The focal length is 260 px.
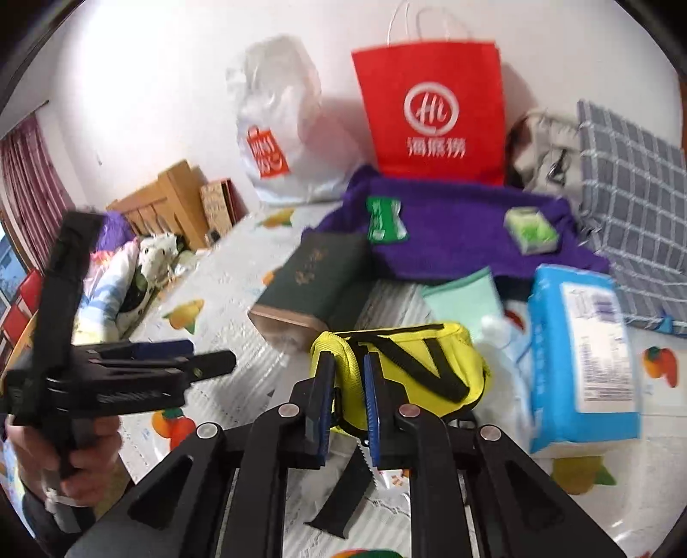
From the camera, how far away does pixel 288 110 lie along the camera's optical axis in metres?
0.334

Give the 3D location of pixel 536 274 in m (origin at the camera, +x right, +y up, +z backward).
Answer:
(0.172, 0.016, -0.199)

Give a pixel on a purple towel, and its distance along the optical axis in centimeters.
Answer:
[455,228], 34.1 centimeters

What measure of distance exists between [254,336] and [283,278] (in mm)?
88

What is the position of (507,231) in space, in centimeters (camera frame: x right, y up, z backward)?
(22.0, 8.5, -31.3)

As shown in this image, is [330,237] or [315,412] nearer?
[315,412]

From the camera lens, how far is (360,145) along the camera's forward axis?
1.554ft

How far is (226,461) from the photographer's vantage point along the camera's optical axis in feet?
0.200

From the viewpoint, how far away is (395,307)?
273 mm

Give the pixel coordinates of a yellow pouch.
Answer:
[421, 356]

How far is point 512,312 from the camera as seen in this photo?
233mm

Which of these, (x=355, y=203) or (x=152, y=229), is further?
(x=152, y=229)

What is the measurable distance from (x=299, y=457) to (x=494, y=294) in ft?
0.697

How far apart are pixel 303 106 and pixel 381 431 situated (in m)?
0.431

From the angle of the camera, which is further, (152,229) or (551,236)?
(152,229)

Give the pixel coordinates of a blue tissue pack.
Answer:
(580, 352)

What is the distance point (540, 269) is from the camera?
19.1 cm

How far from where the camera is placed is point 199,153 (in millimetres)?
714

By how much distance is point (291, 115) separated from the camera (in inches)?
13.33

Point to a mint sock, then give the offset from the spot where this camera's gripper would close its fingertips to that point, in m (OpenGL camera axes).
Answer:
(468, 296), offset (0.106, 0.032, -0.092)

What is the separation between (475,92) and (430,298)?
12.38 inches
